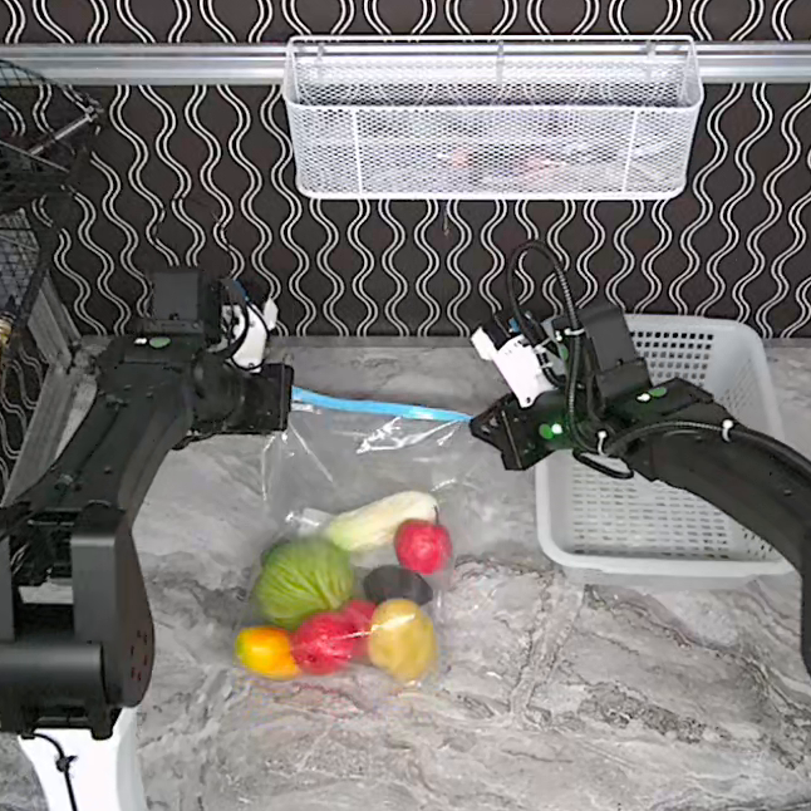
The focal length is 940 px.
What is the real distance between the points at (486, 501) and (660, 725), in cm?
31.2
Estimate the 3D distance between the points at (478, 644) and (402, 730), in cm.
11.8
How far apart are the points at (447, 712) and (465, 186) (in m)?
0.519
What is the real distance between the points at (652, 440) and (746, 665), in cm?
34.8
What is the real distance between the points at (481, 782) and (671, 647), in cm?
24.2
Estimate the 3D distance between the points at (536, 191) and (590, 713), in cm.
51.7
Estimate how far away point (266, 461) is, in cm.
96.5
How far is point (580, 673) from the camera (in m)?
0.941
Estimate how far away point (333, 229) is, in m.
1.145
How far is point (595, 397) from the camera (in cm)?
79.4
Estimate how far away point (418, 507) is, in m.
0.983
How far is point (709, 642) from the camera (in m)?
0.967
